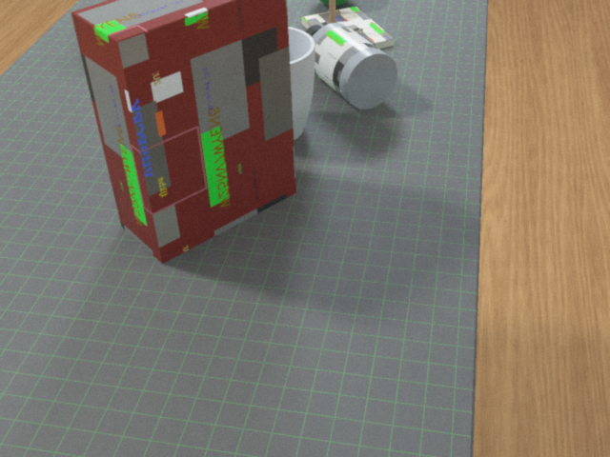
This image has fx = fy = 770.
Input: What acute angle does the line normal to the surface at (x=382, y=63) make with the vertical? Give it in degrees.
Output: Approximately 90 degrees.
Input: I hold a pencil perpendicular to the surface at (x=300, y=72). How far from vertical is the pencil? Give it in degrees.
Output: Approximately 89 degrees.
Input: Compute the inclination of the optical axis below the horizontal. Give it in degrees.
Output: Approximately 39 degrees.
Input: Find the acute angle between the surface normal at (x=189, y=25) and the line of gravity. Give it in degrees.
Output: Approximately 90 degrees.
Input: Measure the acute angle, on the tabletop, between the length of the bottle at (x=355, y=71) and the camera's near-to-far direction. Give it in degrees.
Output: Approximately 27 degrees.
